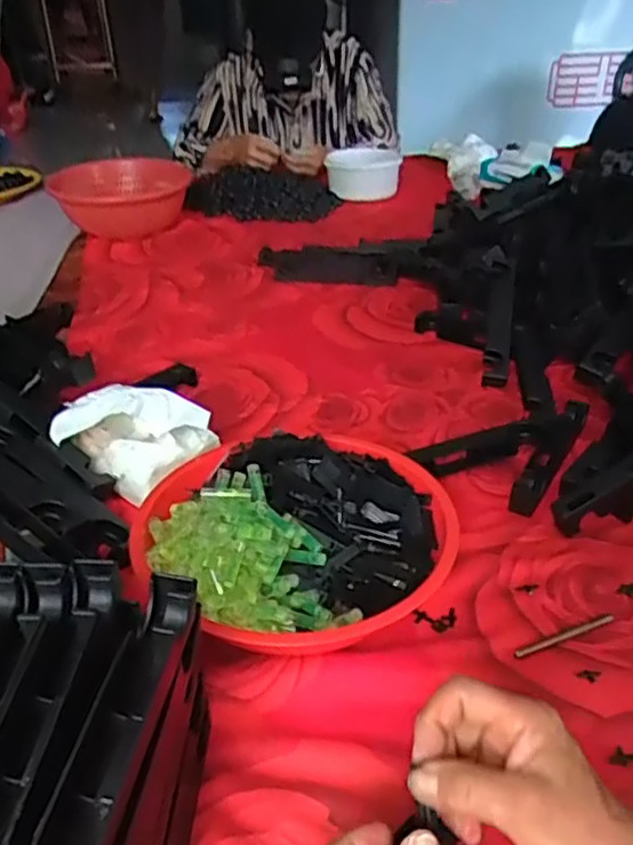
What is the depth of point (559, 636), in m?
0.577
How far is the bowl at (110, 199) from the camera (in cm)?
138.9
